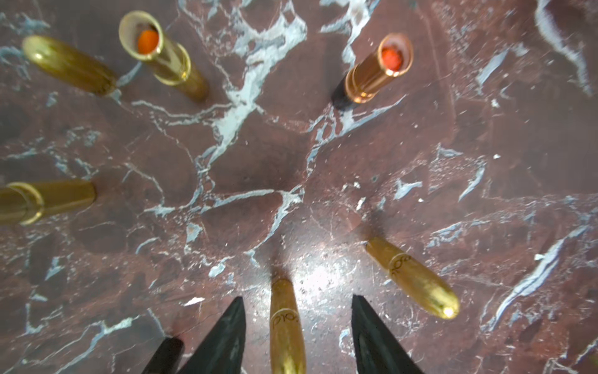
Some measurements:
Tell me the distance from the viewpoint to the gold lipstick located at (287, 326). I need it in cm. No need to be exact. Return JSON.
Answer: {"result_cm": 12}
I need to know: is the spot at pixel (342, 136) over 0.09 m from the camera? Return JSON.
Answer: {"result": true}
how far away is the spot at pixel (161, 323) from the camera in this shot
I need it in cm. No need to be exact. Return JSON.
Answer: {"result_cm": 15}
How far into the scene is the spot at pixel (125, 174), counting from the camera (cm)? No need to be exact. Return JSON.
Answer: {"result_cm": 14}
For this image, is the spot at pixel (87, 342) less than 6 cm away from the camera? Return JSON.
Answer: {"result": false}
